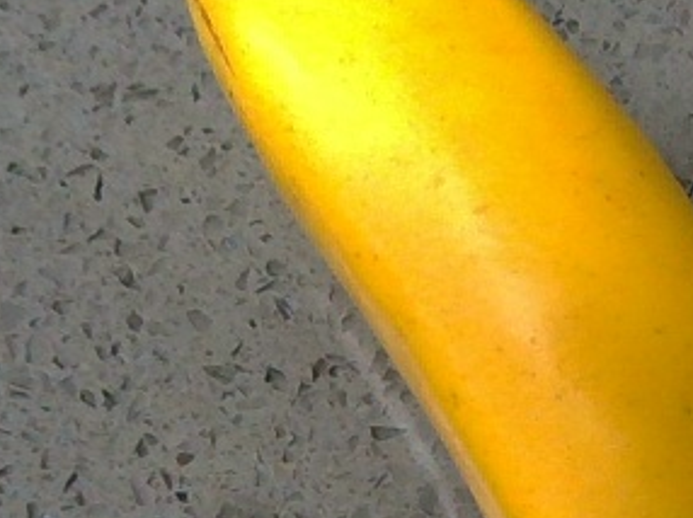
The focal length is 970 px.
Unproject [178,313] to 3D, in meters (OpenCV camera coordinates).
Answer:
(-0.020, 0.007, 0.123)

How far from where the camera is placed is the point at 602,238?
0.272 ft

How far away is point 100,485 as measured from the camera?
0.117 m

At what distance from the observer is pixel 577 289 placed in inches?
3.22

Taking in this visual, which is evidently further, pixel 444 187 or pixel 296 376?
pixel 296 376

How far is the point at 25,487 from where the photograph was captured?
117 mm

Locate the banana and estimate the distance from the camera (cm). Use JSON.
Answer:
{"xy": [609, 424], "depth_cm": 7.8}

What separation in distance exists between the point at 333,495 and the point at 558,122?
5.4cm

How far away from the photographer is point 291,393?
11.9 centimetres

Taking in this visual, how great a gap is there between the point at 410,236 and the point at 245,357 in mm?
40

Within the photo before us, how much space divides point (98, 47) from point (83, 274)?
3.1cm

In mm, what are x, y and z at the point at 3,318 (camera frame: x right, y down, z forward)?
(-41, 7, 123)

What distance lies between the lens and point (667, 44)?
0.131m

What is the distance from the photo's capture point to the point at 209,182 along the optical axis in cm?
12.7

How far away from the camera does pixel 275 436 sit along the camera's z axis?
0.118 metres

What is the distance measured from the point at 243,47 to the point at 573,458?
5.1 cm
